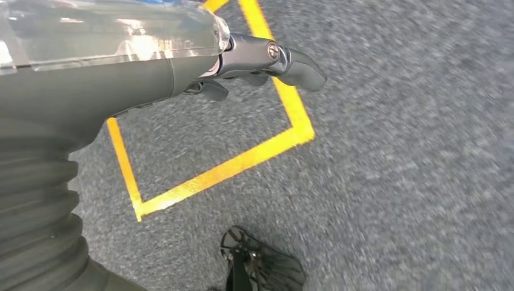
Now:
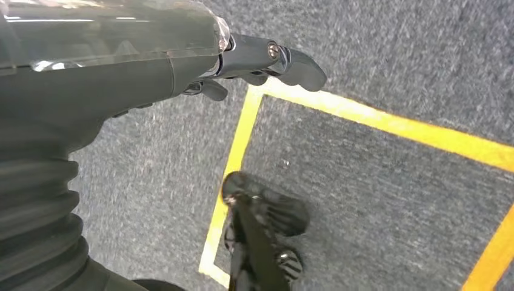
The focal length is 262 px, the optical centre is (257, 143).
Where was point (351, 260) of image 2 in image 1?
out of view
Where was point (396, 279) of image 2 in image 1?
out of view
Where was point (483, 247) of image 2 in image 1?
out of view
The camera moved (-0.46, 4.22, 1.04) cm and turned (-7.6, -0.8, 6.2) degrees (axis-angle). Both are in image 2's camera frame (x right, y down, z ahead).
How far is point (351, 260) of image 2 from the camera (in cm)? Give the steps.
Match in image 1: out of view, so can't triangulate
Estimated depth: about 35.3 cm
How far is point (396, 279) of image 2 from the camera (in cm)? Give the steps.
Match in image 1: out of view, so can't triangulate
Estimated depth: about 33.1 cm
